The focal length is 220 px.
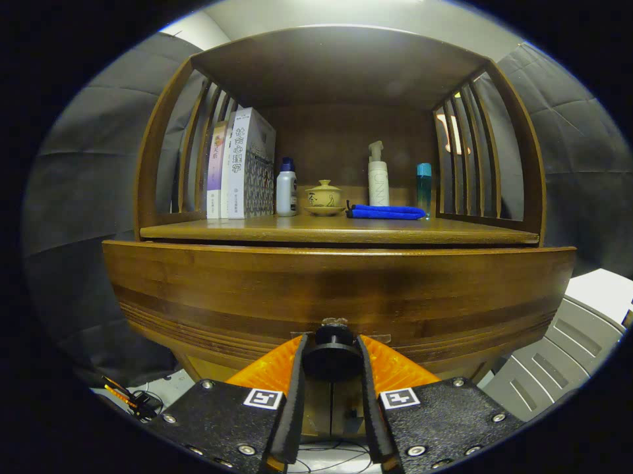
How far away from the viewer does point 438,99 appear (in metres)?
0.38

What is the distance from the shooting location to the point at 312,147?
518 millimetres

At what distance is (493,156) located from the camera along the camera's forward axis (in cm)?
24.8

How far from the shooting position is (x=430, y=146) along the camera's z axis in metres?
0.49

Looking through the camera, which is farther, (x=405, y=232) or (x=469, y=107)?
(x=469, y=107)

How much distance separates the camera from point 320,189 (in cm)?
41.1

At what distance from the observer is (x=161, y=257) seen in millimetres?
168

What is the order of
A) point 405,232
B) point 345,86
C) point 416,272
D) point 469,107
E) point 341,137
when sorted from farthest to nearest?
point 341,137, point 345,86, point 469,107, point 405,232, point 416,272

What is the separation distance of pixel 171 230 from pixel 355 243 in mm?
213

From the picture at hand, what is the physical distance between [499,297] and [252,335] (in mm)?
228

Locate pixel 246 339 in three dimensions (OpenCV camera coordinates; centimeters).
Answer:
(-6.5, 10.5, 16.7)

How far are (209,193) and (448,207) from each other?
1.776 ft

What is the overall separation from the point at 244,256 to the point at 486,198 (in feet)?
1.32

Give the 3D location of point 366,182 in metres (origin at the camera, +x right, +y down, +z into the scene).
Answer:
(0.126, -0.161, 0.522)

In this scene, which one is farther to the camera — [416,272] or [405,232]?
[405,232]

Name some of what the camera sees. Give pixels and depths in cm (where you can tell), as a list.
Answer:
- blue cap (287, 164): 41.4 cm
- grey slatted chair (570, 348)
- folded blue cloth (386, 212): 36.2 cm
- teal bottle (424, 184): 42.1 cm
- lidded tea bowl (324, 196): 41.5 cm
- countertop (339, 230): 20.0 cm

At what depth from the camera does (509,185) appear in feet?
0.78

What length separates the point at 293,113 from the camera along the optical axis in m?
0.51
